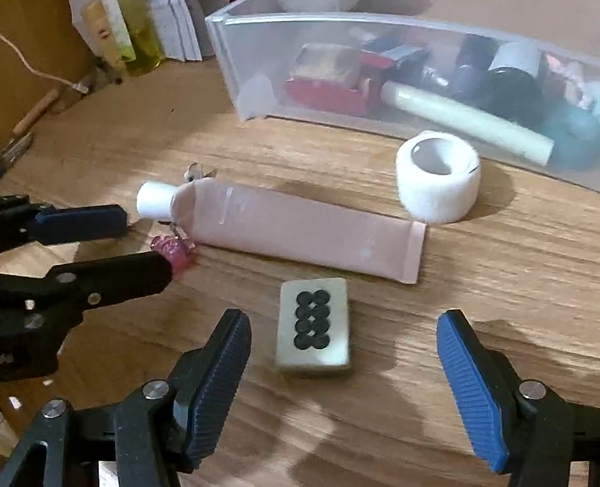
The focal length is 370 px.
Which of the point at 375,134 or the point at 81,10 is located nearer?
the point at 375,134

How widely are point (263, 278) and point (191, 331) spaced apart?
4.0 centimetres

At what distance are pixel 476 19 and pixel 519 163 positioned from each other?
0.16 m

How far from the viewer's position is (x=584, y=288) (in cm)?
12.0

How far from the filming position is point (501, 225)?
150 mm

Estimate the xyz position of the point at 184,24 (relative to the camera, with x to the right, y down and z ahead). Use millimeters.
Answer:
(-120, -211, 301)

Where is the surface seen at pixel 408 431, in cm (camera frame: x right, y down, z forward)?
(3.5, 6.4, 10.8)

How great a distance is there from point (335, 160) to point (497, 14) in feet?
0.64

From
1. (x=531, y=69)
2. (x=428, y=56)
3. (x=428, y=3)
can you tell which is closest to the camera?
(x=531, y=69)

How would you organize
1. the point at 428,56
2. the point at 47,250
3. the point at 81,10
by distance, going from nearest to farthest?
1. the point at 428,56
2. the point at 47,250
3. the point at 81,10

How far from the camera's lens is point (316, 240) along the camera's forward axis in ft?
0.51

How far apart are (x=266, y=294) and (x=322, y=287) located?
0.104 feet

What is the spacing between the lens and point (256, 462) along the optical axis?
0.11 meters

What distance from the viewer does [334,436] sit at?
0.11 m

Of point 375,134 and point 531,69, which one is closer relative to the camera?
point 531,69

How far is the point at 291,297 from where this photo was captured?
13.2cm

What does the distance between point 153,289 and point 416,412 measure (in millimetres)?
114

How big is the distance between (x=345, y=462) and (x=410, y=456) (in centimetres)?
2.1

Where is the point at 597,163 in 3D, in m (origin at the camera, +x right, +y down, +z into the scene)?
(0.147, -0.039, 0.135)

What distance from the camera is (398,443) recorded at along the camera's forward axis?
10.6 cm

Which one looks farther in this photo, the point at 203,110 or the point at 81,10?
the point at 81,10

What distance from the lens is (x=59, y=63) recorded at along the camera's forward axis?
37.4 centimetres

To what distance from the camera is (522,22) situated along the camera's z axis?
212 millimetres
